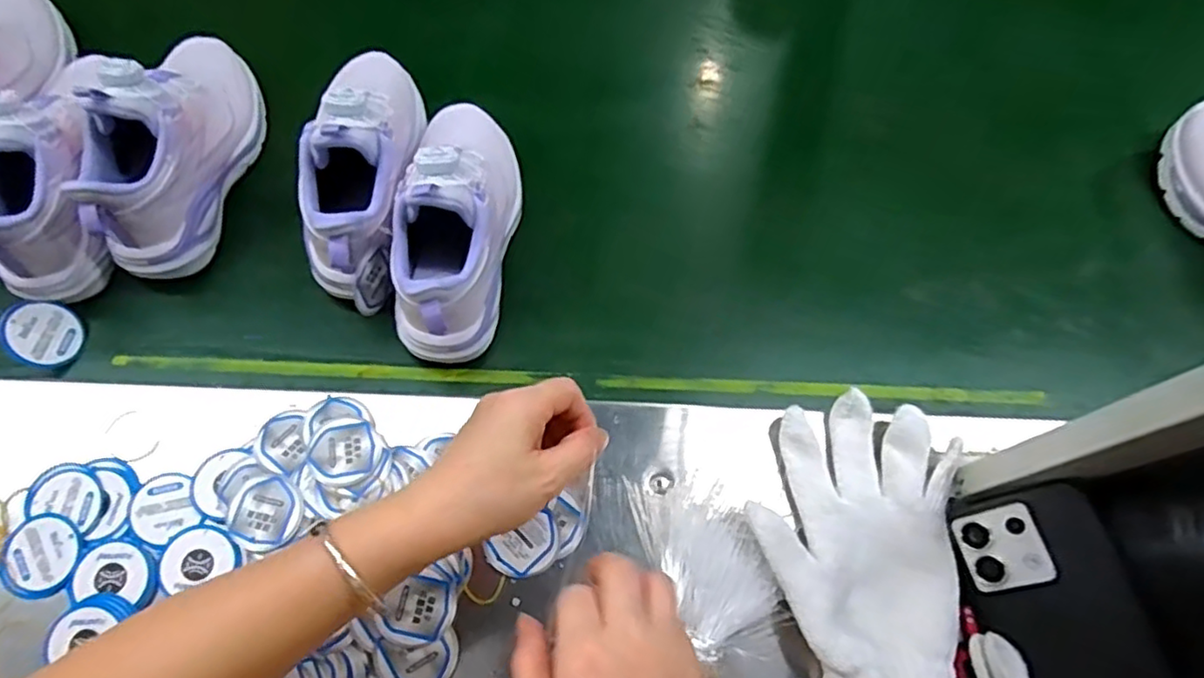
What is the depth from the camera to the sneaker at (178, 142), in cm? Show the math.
Opposite edges: (186, 39), (184, 278)
True size across the view ≈ 17.4 cm
Size in pixels = √((186 - 184)² + (278 - 39)²) = 239 px
Focal length ≈ 660 px
Depth = focal length × true size / size in pixels = 660 × 17.4 / 239 = 48.1 cm
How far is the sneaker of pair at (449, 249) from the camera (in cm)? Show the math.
Opposite edges: (480, 107), (424, 360)
True size across the view ≈ 18.2 cm
Size in pixels = √((480 - 424)² + (360 - 107)²) = 259 px
Depth = focal length × true size / size in pixels = 660 × 18.2 / 259 = 46.4 cm
